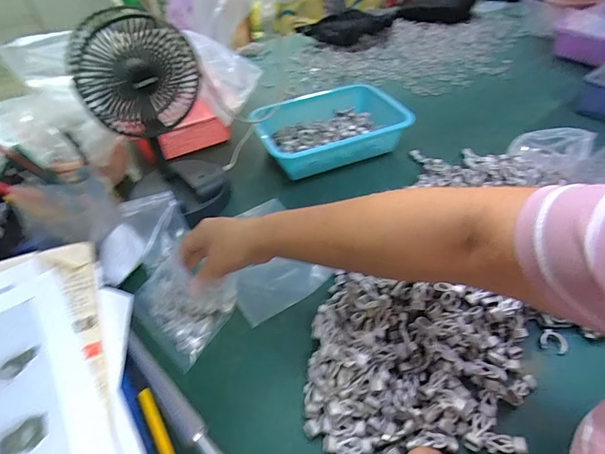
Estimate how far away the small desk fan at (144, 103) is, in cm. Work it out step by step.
Edges: (106, 8), (210, 217)
Physical span ≈ 36.6 cm
Span in pixels = √((210 − 106)² + (217 − 8)²) = 233 px
Focal length ≈ 360 px
Distance = focal length × physical span ÷ span in pixels = 360 × 36.6 ÷ 233 = 56.5 cm
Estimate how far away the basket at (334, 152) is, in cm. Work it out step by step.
Edges: (265, 149), (408, 108)
Physical span ≈ 29.0 cm
Span in pixels = √((408 − 265)² + (149 − 108)²) = 149 px
Distance = focal length × physical span ÷ span in pixels = 360 × 29.0 ÷ 149 = 70.1 cm
